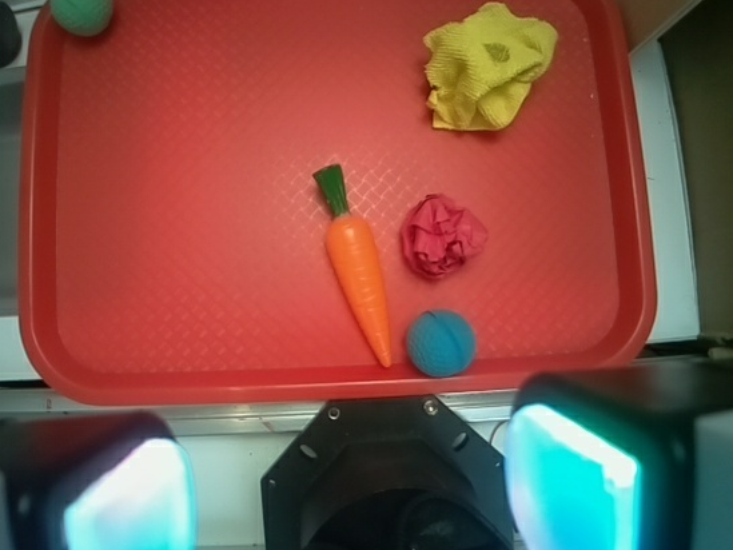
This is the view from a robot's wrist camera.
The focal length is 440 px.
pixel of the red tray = (188,196)
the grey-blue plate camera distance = no grey-blue plate visible
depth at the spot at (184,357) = 10.7 in
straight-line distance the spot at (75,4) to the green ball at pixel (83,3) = 0.2 in
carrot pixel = (359,267)
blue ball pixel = (441,343)
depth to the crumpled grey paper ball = not found
